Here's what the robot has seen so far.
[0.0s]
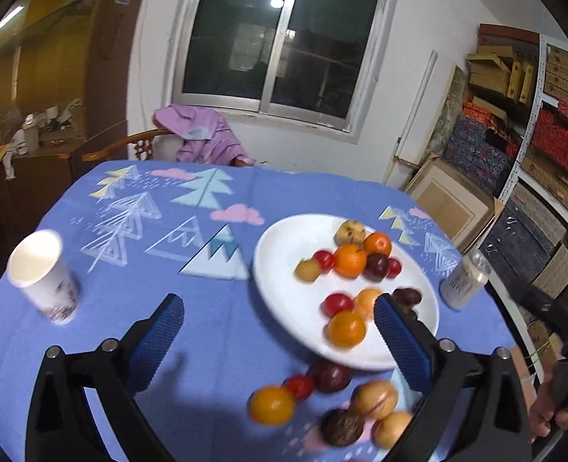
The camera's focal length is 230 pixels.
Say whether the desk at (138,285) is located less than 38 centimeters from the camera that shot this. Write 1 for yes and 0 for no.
1

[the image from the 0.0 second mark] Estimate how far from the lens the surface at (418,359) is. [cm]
6.4 centimeters

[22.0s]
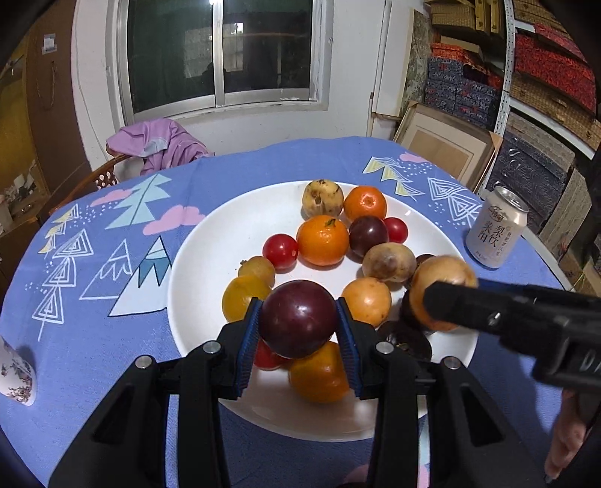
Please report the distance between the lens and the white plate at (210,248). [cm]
19.6 centimeters

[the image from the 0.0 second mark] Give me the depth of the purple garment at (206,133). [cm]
88.7 centimeters

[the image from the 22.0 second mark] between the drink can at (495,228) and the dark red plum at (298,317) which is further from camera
the drink can

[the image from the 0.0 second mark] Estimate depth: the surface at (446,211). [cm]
110.1 centimeters

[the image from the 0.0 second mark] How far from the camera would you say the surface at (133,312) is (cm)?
20.2 centimeters

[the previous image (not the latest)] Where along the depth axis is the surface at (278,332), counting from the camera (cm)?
23.2 centimeters

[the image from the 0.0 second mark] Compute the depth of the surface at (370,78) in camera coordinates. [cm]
112.8 centimeters

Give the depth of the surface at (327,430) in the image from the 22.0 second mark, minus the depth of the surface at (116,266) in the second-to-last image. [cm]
-15.1 centimeters

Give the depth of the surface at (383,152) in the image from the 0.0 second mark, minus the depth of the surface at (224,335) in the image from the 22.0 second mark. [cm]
128.1 centimeters

